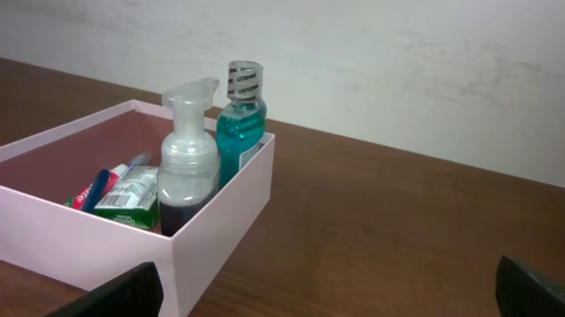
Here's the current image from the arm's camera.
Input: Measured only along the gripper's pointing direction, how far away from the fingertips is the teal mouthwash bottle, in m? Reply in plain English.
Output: About 0.219 m.
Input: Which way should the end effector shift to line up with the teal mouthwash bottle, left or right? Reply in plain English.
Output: Pretty sure it's left.
